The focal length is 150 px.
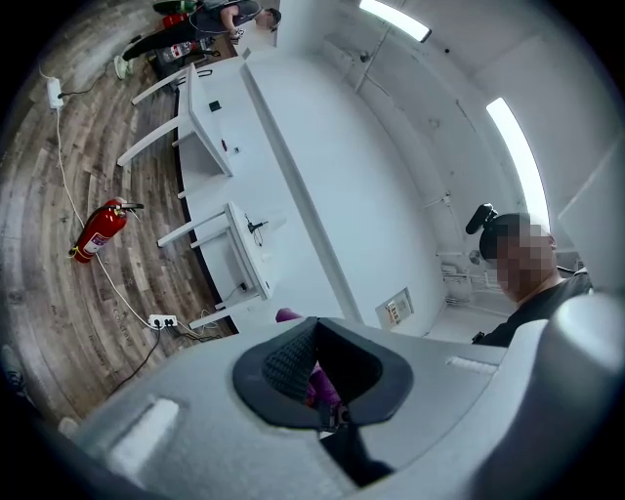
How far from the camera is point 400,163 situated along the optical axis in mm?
1715

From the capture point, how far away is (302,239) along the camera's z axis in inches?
61.20

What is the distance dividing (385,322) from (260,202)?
2013mm

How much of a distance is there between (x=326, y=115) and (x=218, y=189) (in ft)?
5.425

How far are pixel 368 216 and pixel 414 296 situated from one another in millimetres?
1208

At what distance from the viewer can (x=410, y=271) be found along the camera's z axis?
1654mm

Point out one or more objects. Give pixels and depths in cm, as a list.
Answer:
- purple cloth [286, 315]: 17.1 cm

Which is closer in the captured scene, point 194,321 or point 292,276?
point 194,321

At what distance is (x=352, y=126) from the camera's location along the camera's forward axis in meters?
1.624

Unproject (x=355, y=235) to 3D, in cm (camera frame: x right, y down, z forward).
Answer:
(43.9, -11.3, 153.4)

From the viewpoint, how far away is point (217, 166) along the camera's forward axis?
4.679 feet

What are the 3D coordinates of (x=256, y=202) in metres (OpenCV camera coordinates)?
(-0.622, -0.471, 1.492)

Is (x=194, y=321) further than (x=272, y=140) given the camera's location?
No

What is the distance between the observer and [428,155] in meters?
1.391

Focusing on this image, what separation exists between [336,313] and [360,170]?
168.7 centimetres

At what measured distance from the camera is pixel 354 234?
5.026 ft

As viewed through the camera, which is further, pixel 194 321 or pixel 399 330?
pixel 399 330

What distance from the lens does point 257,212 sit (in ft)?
4.881
